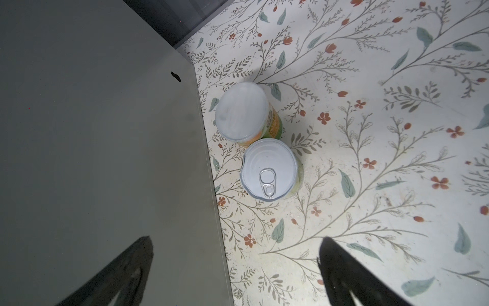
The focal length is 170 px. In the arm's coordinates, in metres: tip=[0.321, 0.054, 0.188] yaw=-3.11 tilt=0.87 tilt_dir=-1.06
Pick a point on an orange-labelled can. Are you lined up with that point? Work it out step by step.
Orange-labelled can: pixel (242, 111)
Going straight down, the gripper lands at: (293, 218)
Gap right in the picture ≈ -0.036 m
Gap up in the picture ≈ 0.127 m
Picture right, in the arm's axes = (cos(yaw), sin(yaw)) = (cos(-3.11), sin(-3.11)) = (-1.000, -0.032)
Picture up, in the arm's axes = (-sin(yaw), cos(yaw)) = (0.032, -1.000)
Move = gap right * picture right + gap up * picture up = -0.036 * (-1.000, -0.032) + 0.127 * (0.032, -1.000) = (0.040, -0.126) m
New position = tip + move = (0.321, 0.054) + (0.040, -0.126) = (0.361, -0.072) m
Distance to move = sqrt(0.040^2 + (-0.126)^2) = 0.132 m
Lined up (within 0.02 m)? 0.132 >= 0.02, so no
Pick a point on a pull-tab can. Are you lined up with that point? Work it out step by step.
Pull-tab can: pixel (269, 169)
Going straight down, the gripper lands at: (293, 218)
Gap right in the picture ≈ -0.011 m
Gap up in the picture ≈ 0.057 m
Picture right, in the arm's axes = (cos(yaw), sin(yaw)) = (cos(-3.11), sin(-3.11)) = (-1.000, -0.032)
Picture up, in the arm's axes = (-sin(yaw), cos(yaw)) = (0.032, -1.000)
Move = gap right * picture right + gap up * picture up = -0.011 * (-1.000, -0.032) + 0.057 * (0.032, -1.000) = (0.013, -0.057) m
New position = tip + move = (0.321, 0.054) + (0.013, -0.057) = (0.334, -0.003) m
Distance to move = sqrt(0.013^2 + (-0.057)^2) = 0.058 m
Lined up (within 0.02 m)? 0.058 >= 0.02, so no
